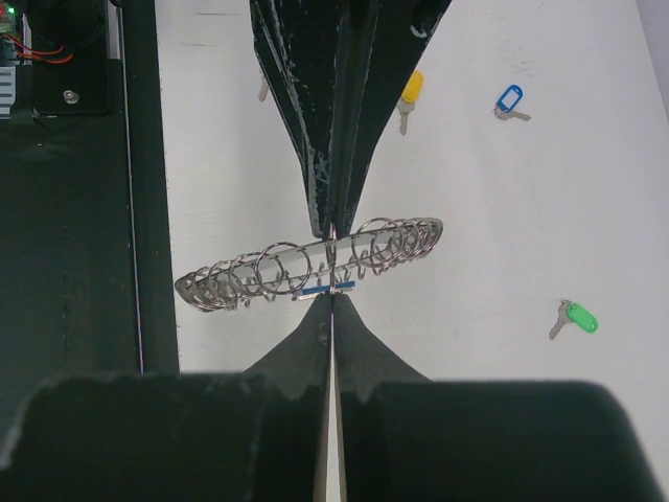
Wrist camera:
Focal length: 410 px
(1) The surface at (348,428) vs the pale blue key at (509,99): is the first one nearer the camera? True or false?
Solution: true
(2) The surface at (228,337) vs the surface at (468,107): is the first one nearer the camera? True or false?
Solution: true
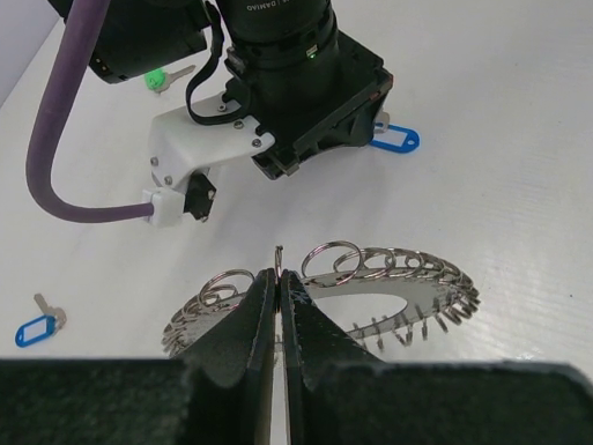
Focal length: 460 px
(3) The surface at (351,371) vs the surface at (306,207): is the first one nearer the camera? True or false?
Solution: true
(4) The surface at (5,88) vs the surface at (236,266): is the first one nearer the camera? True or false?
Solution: false
